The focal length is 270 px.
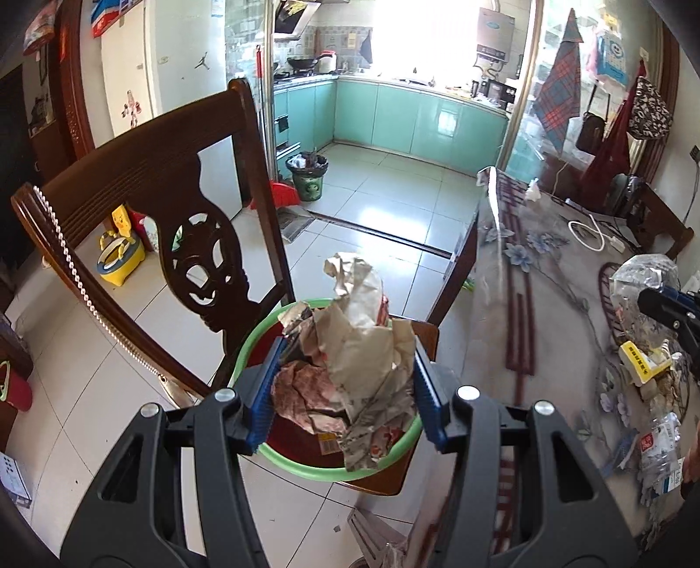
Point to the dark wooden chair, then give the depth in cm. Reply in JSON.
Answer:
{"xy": [145, 175], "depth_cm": 25.6}

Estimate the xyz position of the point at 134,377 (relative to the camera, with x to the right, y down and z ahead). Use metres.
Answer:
(-0.946, 0.458, 0.845)

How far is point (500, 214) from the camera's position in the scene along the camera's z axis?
1.496ft

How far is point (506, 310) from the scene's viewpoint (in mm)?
295

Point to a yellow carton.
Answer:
(643, 361)

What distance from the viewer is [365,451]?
3.56 inches

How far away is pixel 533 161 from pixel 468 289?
73.5 cm

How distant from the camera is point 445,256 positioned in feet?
4.923

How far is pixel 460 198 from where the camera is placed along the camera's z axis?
6.630 feet

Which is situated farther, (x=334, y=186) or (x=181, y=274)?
(x=334, y=186)

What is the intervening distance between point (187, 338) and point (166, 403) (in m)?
0.323

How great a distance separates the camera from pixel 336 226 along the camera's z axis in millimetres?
1620

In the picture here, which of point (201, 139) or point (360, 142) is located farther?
point (360, 142)

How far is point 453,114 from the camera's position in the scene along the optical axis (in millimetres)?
2031

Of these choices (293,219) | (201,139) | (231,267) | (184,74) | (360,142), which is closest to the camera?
(201,139)

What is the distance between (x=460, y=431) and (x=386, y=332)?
4.1 centimetres

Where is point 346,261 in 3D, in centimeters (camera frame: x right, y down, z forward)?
(-0.1, -0.5, 10.4)

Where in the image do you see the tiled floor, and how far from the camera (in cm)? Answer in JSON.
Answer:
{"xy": [394, 184], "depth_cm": 206.9}

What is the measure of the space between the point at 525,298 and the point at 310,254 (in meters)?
1.223

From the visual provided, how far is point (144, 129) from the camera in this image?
233 mm

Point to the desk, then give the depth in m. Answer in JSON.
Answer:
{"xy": [547, 306], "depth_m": 0.303}
